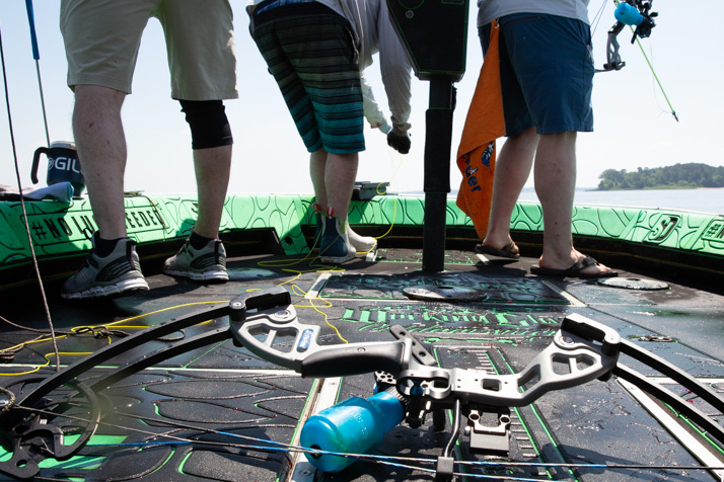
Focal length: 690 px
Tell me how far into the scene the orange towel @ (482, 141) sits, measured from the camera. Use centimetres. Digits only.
250
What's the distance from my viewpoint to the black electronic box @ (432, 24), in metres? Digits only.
2.24
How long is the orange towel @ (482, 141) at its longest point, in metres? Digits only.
0.78
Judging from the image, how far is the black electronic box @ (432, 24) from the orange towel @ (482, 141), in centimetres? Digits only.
45
